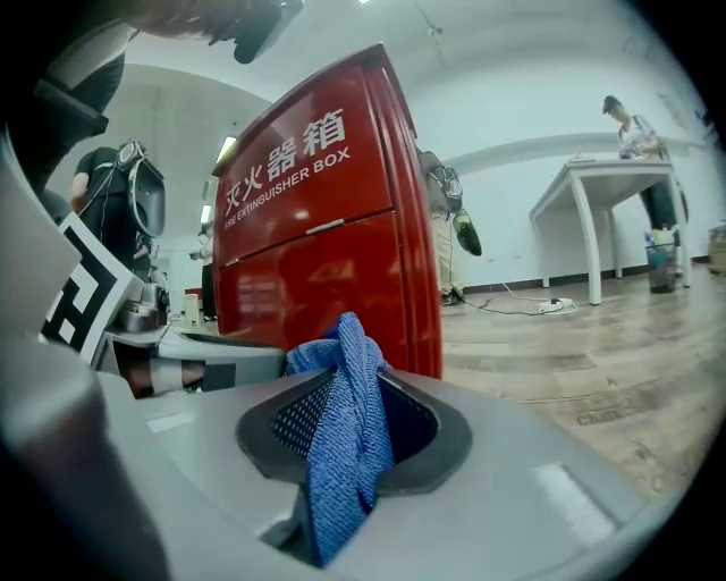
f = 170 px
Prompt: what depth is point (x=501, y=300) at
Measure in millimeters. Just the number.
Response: 1065

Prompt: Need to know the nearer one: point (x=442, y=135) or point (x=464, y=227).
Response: point (x=464, y=227)

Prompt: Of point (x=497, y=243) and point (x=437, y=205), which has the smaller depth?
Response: point (x=437, y=205)

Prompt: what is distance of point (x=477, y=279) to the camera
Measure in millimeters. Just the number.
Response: 1562

